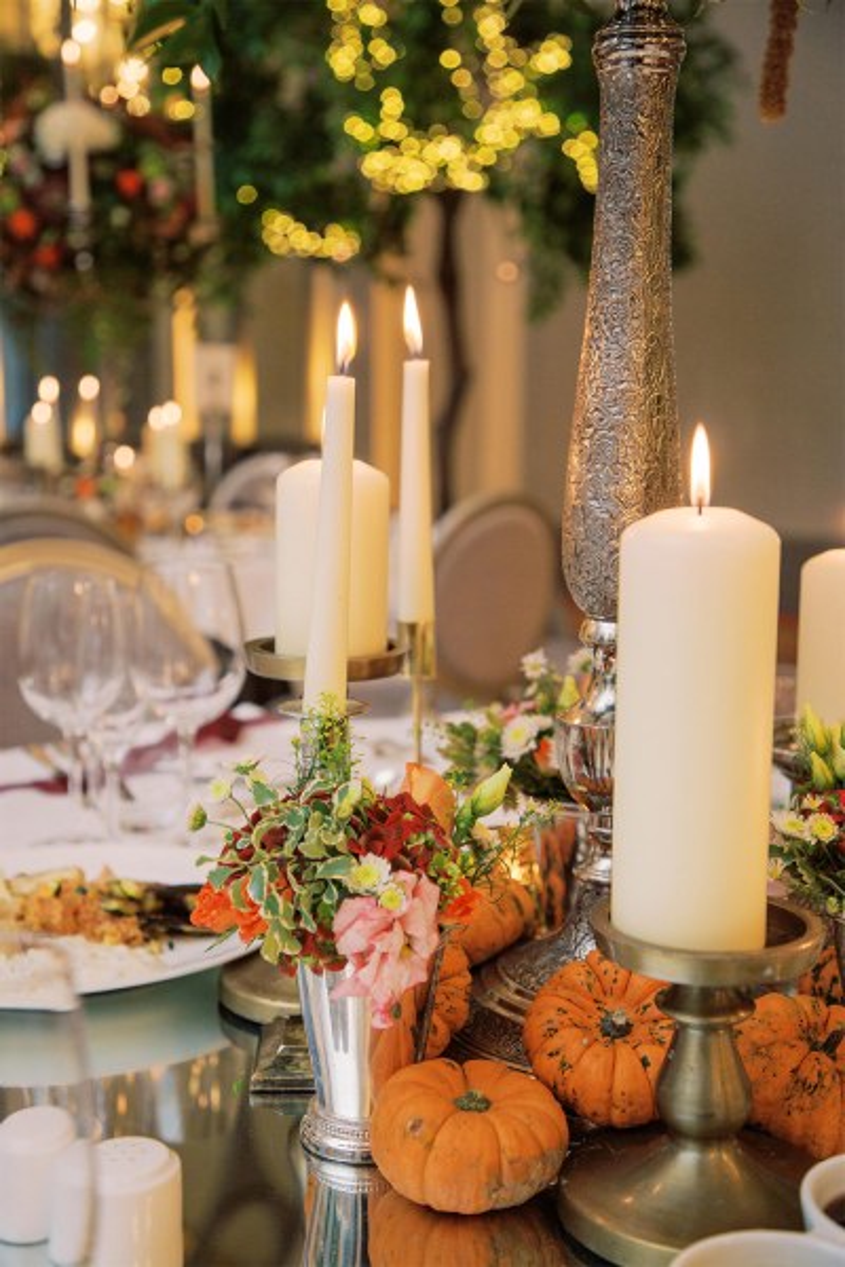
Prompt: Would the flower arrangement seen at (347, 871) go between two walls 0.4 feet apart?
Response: No.

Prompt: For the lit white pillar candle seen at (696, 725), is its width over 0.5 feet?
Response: No.

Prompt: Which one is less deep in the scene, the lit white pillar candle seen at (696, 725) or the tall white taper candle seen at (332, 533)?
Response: lit white pillar candle

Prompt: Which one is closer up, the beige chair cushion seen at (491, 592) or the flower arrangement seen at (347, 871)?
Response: flower arrangement

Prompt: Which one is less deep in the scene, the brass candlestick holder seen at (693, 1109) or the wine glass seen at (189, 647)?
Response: brass candlestick holder

